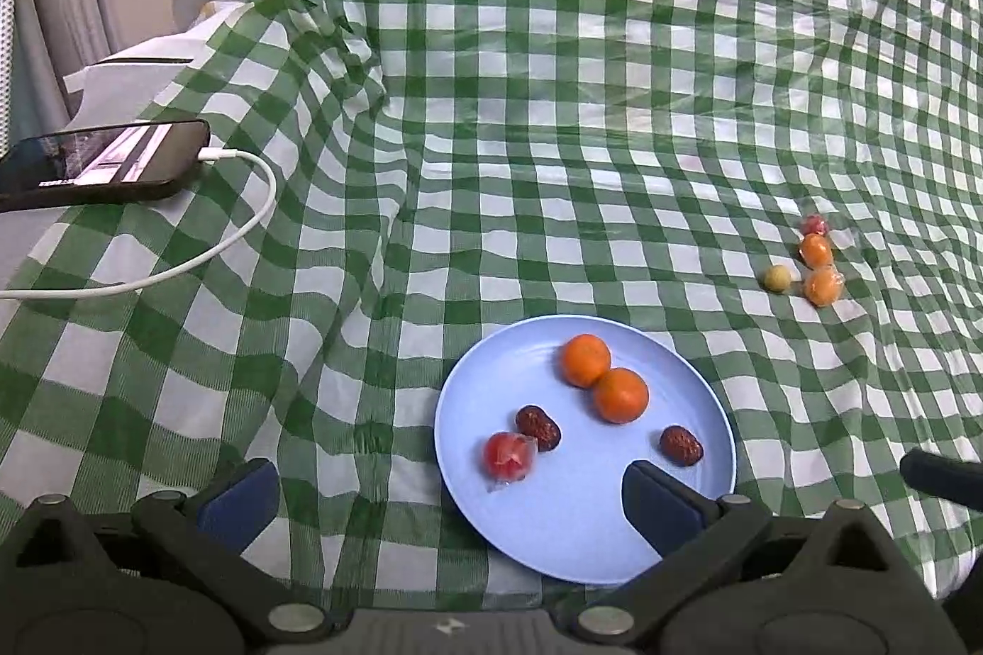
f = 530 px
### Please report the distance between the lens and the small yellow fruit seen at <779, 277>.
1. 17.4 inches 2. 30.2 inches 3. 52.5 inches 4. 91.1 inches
1

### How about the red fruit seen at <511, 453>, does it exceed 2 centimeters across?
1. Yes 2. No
1

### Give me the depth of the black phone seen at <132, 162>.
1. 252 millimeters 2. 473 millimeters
1

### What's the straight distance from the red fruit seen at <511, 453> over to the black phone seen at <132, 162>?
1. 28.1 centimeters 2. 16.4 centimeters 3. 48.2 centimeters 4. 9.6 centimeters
1

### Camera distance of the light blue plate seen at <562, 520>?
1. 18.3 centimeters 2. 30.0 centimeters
2

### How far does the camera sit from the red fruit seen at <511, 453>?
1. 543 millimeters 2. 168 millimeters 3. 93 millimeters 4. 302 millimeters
4

